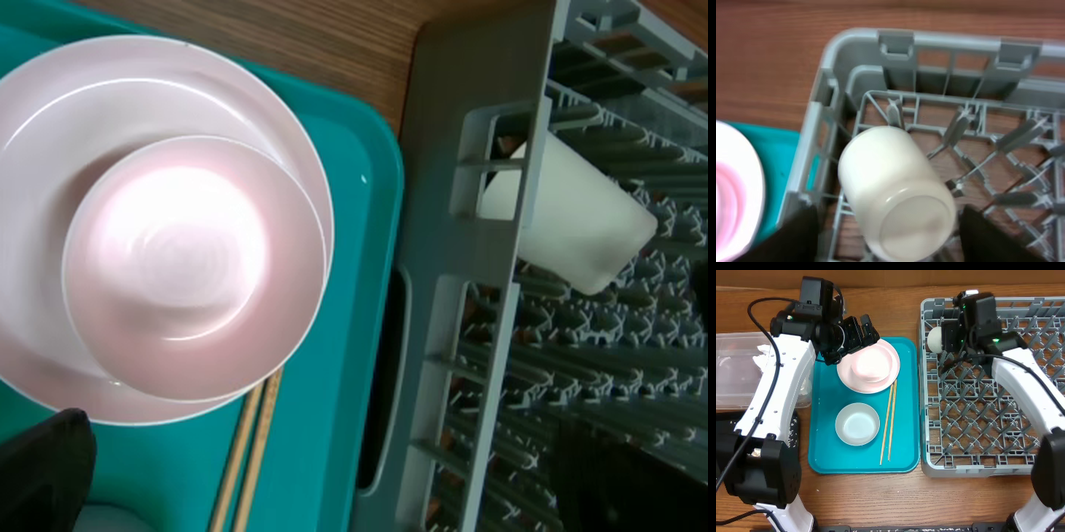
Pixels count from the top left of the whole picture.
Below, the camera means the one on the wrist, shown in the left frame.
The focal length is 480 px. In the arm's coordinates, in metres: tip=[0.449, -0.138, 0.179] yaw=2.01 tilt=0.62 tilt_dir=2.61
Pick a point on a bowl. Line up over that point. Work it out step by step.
Bowl: at (194, 266)
Going straight down, the gripper lands at: (149, 295)
Gap right in the picture ≈ 0.023 m
Gap up in the picture ≈ 0.014 m
Picture right, in the arm's axes = (cos(yaw), sin(yaw)) = (cos(2.01), sin(2.01)) = (-0.425, 0.905)
Picture up, in the arm's axes = (-sin(yaw), cos(yaw)) = (-0.905, -0.425)
Move = gap right · picture right + gap up · picture up = 0.023 · (-0.425, 0.905) + 0.014 · (-0.905, -0.425) = (-0.022, 0.015) m
Goal = tip + move = (0.449, -0.138) + (-0.022, 0.015) = (0.427, -0.123) m
Distance to move = √((-0.022)² + 0.015²) = 0.027 m
Lined up before moving (within 0.02 m)? 0.027 ≥ 0.02, so no
